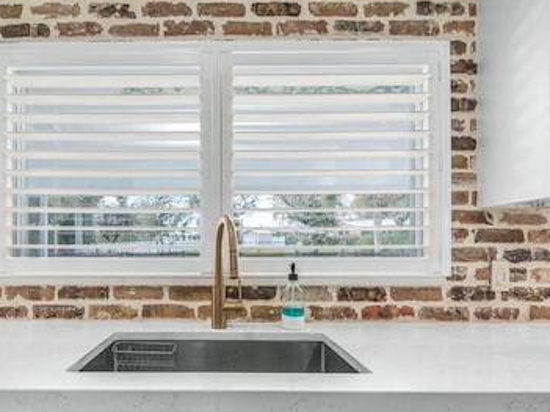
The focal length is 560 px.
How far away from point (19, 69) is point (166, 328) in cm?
113

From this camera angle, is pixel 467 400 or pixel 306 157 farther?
pixel 306 157

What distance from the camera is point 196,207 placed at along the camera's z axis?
211cm

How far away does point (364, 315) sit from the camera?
6.95ft

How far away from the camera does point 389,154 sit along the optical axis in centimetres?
213

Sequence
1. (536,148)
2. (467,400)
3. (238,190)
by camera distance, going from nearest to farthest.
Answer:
(467,400) < (536,148) < (238,190)

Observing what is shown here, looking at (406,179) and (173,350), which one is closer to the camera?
(173,350)

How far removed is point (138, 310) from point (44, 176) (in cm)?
62

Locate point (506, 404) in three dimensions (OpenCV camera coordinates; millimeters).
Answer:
(485, 421, 1209)

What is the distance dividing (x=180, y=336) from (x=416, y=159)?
3.65 feet

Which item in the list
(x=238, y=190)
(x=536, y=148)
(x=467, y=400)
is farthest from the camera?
(x=238, y=190)

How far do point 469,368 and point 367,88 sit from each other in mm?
1173

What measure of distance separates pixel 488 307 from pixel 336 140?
2.77 feet

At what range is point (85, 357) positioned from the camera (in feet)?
4.78

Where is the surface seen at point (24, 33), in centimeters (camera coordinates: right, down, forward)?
(-95, -65, 208)

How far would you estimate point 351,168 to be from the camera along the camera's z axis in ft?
7.10

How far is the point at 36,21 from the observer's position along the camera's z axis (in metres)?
2.09

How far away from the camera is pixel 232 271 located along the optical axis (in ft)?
5.93

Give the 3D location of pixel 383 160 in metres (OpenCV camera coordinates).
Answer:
(0.41, -0.17, 2.21)

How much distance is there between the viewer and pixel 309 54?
2158 millimetres

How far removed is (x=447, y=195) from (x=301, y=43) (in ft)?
2.58

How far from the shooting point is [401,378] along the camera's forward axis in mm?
1299

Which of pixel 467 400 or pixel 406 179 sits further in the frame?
pixel 406 179
